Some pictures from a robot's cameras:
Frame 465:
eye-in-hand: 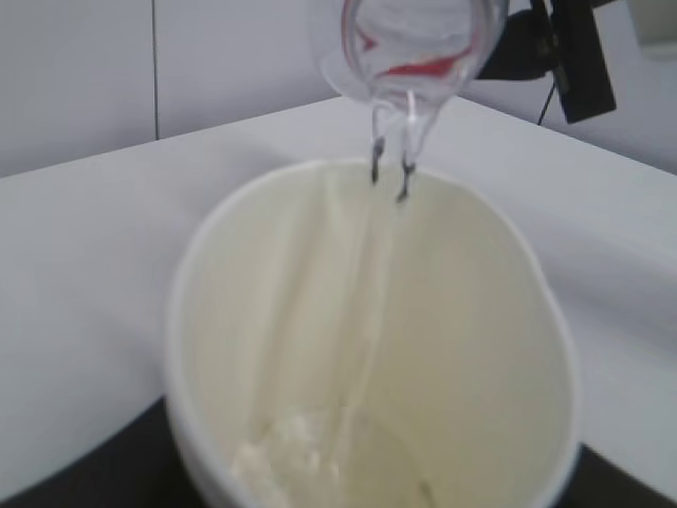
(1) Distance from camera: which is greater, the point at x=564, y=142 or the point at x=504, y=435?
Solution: The point at x=564, y=142
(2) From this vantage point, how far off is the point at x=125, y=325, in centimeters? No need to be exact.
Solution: 23 cm
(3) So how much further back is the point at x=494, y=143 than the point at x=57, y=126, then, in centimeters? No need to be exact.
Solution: 20 cm
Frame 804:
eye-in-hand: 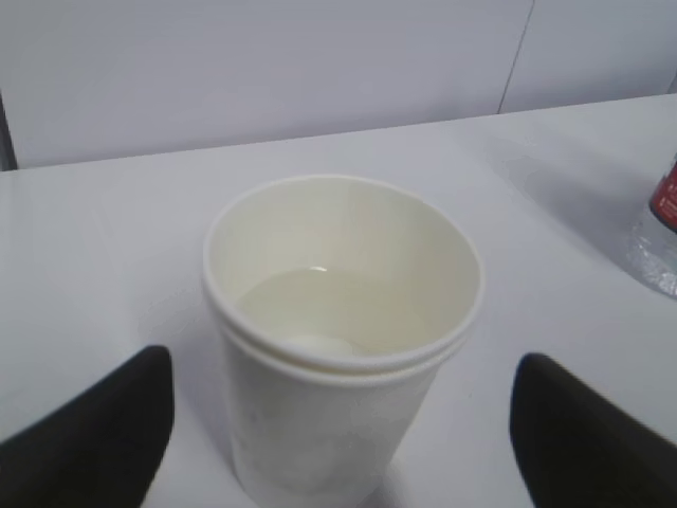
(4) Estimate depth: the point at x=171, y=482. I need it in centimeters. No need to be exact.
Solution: 16 cm
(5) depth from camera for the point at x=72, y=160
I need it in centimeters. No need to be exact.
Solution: 31 cm
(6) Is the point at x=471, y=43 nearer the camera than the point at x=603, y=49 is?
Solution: Yes
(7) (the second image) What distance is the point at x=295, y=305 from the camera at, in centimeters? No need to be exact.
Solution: 18 cm
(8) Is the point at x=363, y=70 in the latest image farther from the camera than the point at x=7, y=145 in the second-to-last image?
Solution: Yes
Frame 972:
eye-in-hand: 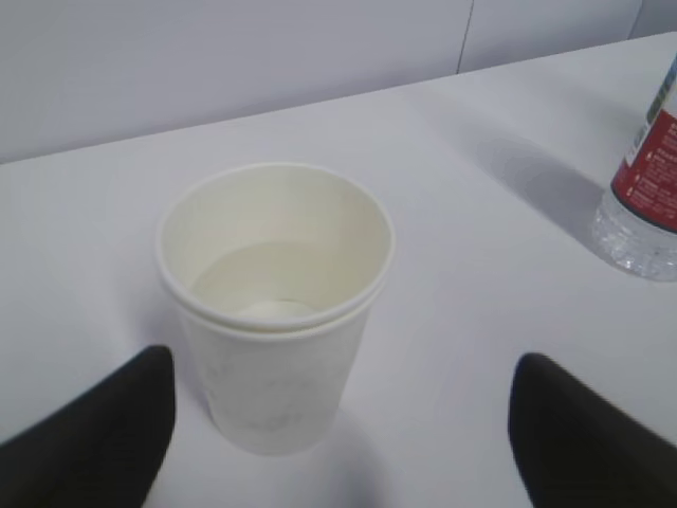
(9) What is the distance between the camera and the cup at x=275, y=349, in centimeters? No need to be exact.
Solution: 13 cm
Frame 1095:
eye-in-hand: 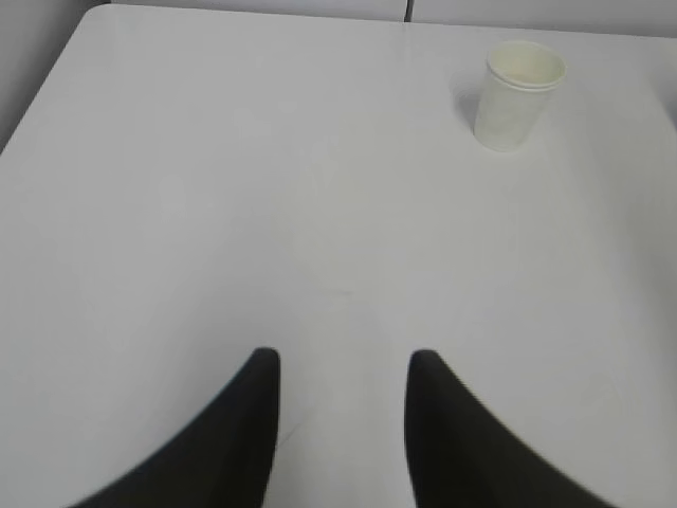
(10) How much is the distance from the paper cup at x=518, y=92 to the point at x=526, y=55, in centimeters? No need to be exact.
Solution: 7 cm
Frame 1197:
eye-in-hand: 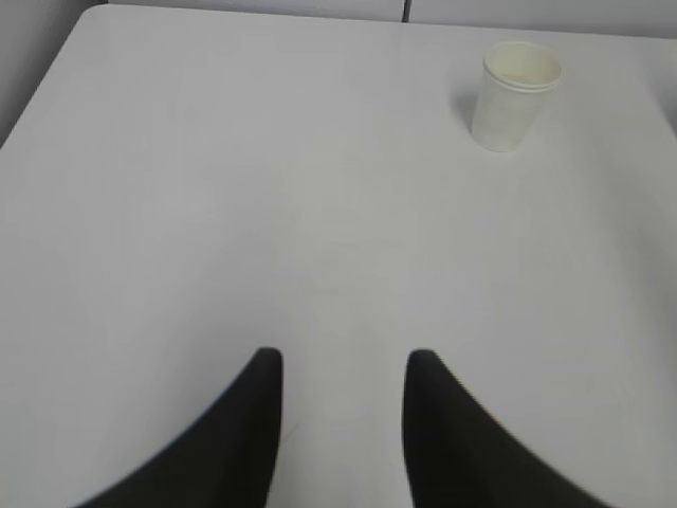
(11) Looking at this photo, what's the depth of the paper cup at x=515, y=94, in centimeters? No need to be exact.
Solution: 46 cm
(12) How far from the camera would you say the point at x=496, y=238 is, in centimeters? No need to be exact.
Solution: 45 cm
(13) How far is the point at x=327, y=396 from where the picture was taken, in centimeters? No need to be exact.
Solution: 35 cm
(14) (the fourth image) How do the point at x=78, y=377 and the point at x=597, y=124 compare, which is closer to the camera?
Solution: The point at x=78, y=377
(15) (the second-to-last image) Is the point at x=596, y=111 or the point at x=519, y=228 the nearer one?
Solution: The point at x=519, y=228
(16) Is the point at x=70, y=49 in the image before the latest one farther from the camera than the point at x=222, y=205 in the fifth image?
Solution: Yes
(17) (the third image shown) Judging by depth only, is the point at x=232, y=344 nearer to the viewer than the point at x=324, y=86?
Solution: Yes
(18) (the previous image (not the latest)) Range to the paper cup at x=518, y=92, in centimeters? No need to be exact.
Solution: 46 cm
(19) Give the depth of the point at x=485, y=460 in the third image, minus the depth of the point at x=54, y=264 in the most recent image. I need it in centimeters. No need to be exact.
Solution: -21 cm
